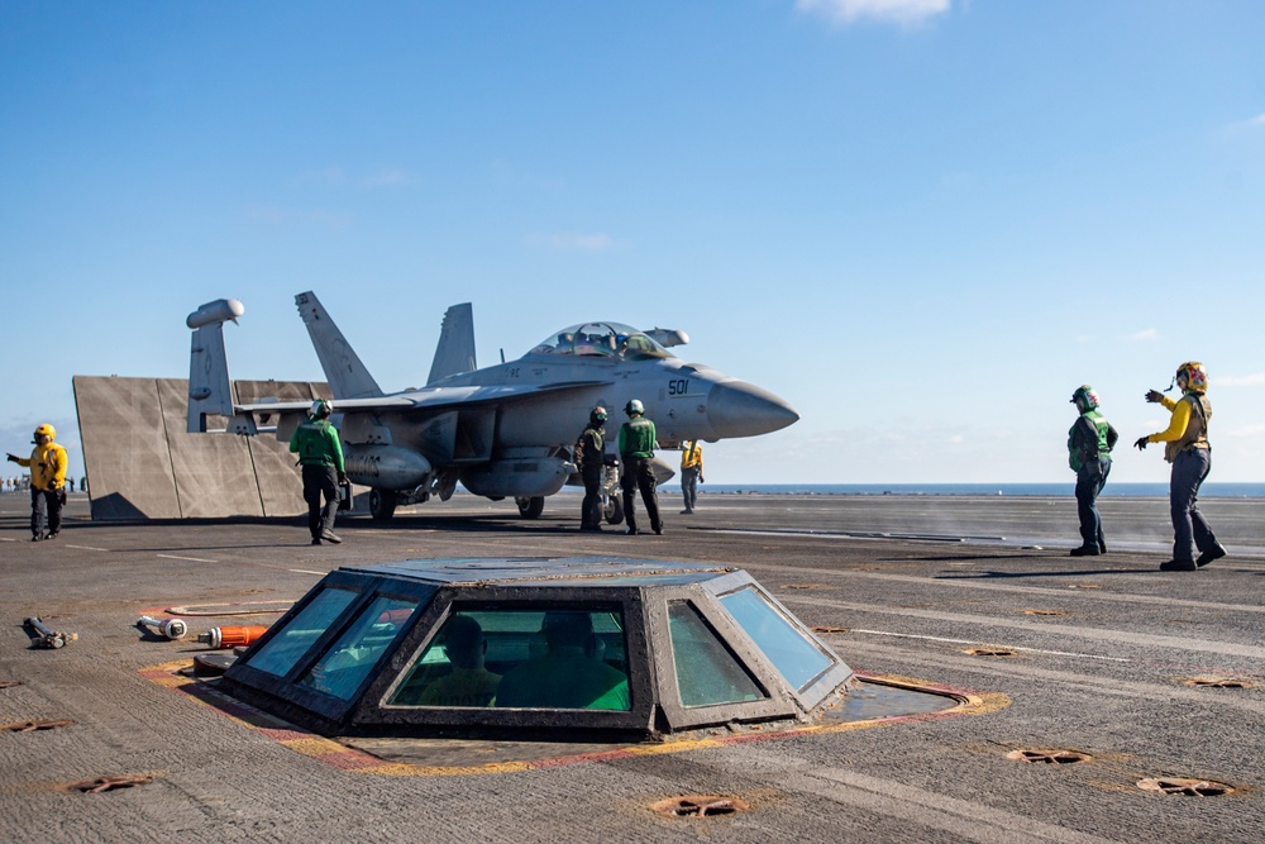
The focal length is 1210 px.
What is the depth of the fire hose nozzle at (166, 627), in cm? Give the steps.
Endpoints: (139, 624), (187, 627)
Real size: about 30.8 cm
Size in pixels = sqrt((187 - 139)^2 + (627 - 624)^2) = 48 px
Depth = focal length * real size / size in pixels = 1210 * 30.8 / 48 = 776.4 cm
